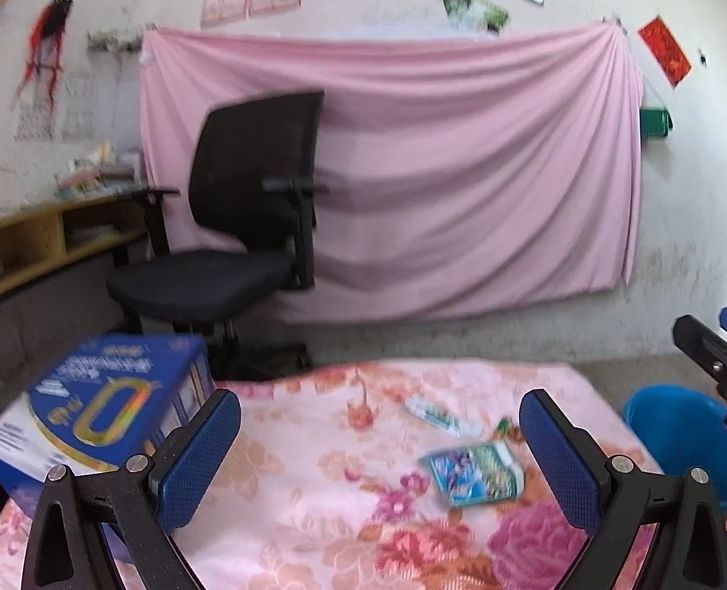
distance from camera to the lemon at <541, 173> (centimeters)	not in view
flat blue-green printed packet in view	yes
the pink floral-print cloth at <320, 527> or point <478, 372> farther away	point <478, 372>
the white tube-shaped wrapper depth value (centimeters)	30
